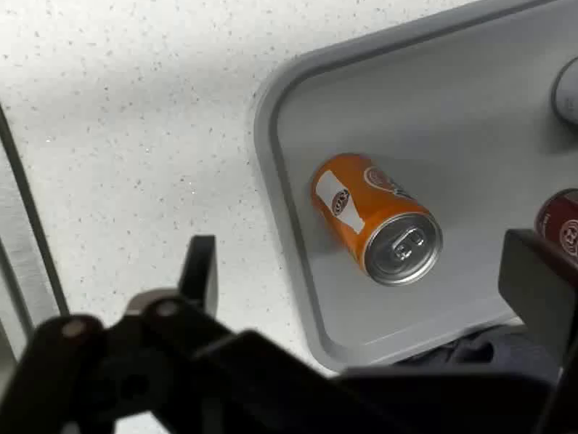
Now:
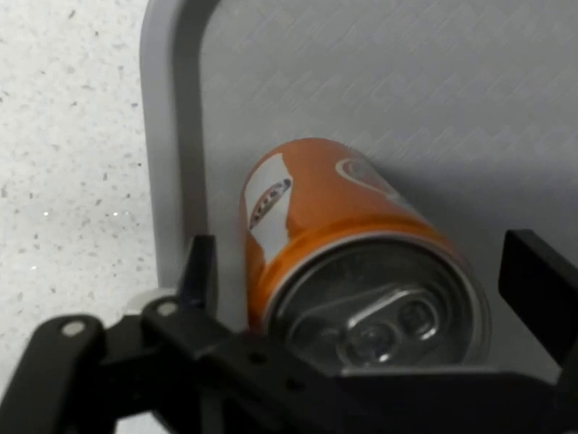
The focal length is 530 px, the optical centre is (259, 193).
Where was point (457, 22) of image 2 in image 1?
[398, 79]
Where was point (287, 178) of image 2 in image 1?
[344, 188]
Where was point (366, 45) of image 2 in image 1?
[356, 102]
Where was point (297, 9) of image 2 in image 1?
[319, 96]
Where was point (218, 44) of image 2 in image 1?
[284, 123]
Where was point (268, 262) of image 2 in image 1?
[356, 232]
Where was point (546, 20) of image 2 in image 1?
[440, 66]
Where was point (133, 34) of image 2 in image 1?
[241, 130]
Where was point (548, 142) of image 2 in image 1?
[454, 121]
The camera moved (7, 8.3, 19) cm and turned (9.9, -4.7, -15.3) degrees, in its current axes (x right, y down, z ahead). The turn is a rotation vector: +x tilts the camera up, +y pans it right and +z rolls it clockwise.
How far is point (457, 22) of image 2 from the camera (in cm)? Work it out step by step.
Same point in image 1: (398, 79)
Lens distortion: small
Corrected for the turn = (398, 79) rotated by (-9.9, 4.7, 15.3) degrees = (456, 216)
Disparity in y = 216 - 22 = 194 px
Pixels from centre = 216 - 193 = 23 px
Depth = (focal length * move down - pixels from centre * move ahead) / disparity = (530 * 8.3 - 23 * 19) / 194 = (4399 - 437) / 194 = 3962 / 194 = 20.4 cm
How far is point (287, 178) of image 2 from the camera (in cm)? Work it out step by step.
Same point in image 1: (344, 188)
Lens distortion: small
Corrected for the turn = (344, 188) rotated by (-9.9, 4.7, 15.3) degrees = (377, 310)
Disparity in y = 310 - 178 = 132 px
Pixels from centre = 310 - 193 = 117 px
Depth = (focal length * move down - pixels from centre * move ahead) / disparity = (530 * 8.3 - 117 * 19) / 132 = (4399 - 2223) / 132 = 2176 / 132 = 16.5 cm
